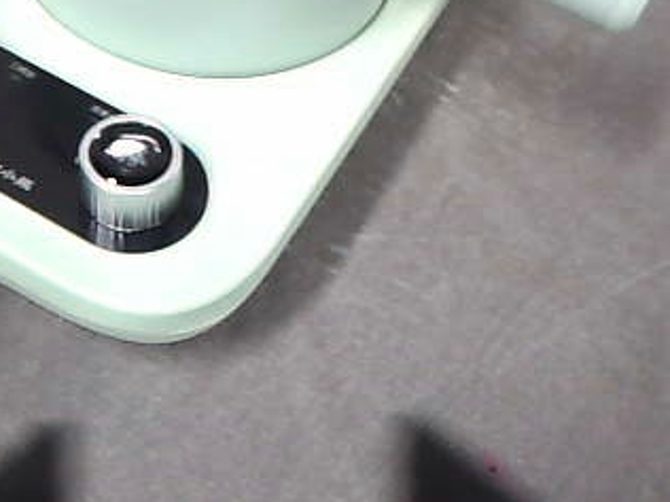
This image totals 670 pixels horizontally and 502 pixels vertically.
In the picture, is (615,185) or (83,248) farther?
(615,185)

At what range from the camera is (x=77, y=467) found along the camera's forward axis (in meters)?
0.312

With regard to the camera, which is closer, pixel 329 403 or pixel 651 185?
pixel 329 403

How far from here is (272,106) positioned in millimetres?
337

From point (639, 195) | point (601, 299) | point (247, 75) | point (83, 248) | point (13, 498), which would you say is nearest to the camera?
point (13, 498)

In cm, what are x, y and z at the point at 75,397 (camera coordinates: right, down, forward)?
(-8.9, 5.1, 32.4)

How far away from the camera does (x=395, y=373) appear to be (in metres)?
0.354

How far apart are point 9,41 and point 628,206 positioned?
0.258 meters

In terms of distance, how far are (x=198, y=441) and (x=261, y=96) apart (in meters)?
0.123

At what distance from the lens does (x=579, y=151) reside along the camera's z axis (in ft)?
1.400

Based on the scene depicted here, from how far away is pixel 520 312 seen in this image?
37.8cm

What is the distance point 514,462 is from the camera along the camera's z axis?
0.345m

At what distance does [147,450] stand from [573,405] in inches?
6.09

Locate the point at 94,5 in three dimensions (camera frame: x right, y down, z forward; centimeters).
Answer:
(-8.3, -8.5, 32.1)

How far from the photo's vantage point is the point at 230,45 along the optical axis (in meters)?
0.327

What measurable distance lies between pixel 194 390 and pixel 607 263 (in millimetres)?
175

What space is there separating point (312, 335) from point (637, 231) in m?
0.147

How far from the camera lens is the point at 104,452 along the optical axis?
31.6 cm

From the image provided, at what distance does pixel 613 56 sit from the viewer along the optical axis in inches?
18.17

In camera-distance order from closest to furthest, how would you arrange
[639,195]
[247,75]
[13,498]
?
1. [13,498]
2. [247,75]
3. [639,195]

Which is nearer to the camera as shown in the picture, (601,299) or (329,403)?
(329,403)

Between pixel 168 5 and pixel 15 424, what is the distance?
15.0 cm

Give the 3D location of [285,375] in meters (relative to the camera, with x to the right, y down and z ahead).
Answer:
(-0.018, 0.045, 0.344)
